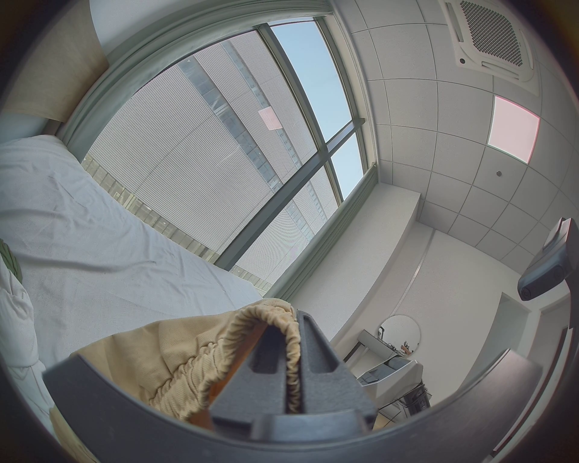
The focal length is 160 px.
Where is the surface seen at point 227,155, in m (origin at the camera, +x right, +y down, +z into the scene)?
(-0.483, -0.596, 1.103)

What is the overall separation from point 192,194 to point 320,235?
1.478 meters

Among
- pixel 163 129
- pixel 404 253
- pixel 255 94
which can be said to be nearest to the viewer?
pixel 163 129

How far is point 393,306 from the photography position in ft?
6.635

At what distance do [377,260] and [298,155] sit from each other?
5.278ft

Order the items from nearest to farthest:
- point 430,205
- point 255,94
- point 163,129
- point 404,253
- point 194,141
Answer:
point 163,129 < point 194,141 < point 255,94 < point 430,205 < point 404,253

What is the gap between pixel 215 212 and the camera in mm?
1226

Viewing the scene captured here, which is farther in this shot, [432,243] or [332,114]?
[432,243]

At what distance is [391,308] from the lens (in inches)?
79.31

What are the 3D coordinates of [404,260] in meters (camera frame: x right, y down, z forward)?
(1.973, 0.492, 2.269)

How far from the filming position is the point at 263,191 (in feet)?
4.791

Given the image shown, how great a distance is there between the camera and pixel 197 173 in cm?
101.2

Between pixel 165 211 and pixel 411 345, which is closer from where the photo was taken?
pixel 165 211

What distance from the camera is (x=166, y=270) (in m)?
0.598

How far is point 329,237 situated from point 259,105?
1.707 meters

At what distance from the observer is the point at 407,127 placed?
139.8cm

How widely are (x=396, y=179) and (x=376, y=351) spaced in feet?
8.416

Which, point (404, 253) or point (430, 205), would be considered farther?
point (404, 253)

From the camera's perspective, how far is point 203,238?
4.043ft

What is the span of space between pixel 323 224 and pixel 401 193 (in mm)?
1452

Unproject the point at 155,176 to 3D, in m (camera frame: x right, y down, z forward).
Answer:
(-0.901, -0.376, 0.813)

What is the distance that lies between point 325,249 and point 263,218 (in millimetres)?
1073

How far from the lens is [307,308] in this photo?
6.072 ft
